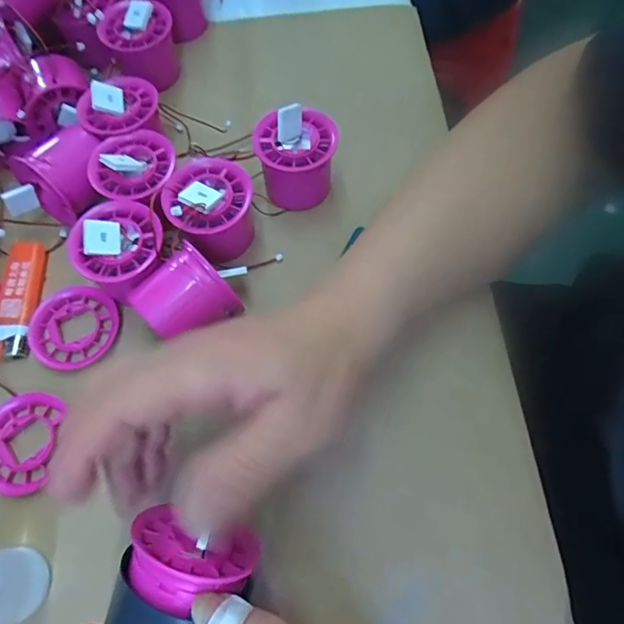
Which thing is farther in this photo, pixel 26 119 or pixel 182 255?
pixel 26 119

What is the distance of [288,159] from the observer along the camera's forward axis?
1.073ft

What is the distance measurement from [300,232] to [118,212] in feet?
0.40

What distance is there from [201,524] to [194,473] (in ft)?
0.06

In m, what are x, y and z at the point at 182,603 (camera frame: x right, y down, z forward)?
(-0.050, 0.113, 0.201)

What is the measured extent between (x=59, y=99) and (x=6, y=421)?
8.76 inches

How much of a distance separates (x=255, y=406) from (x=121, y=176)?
198mm

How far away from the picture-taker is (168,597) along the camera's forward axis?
0.20 m

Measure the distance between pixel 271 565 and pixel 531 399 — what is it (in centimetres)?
17.2

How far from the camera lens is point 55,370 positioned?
12.36 inches

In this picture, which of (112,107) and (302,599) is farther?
(112,107)

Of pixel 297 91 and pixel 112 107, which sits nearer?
pixel 112 107

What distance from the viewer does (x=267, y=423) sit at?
0.675 ft

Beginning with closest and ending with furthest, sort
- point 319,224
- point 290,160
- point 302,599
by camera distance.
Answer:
point 302,599 → point 290,160 → point 319,224

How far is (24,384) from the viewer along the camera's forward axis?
0.31m

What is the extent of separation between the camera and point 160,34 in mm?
376

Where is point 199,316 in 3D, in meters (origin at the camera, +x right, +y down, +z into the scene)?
(-0.065, 0.002, 0.289)

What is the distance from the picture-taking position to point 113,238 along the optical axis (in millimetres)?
298

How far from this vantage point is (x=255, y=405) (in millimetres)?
207

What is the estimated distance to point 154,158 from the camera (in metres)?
0.33

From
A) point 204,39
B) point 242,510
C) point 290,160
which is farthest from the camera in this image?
point 204,39

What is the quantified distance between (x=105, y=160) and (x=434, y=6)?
657mm

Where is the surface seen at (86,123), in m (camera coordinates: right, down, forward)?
(-0.155, -0.130, 0.336)
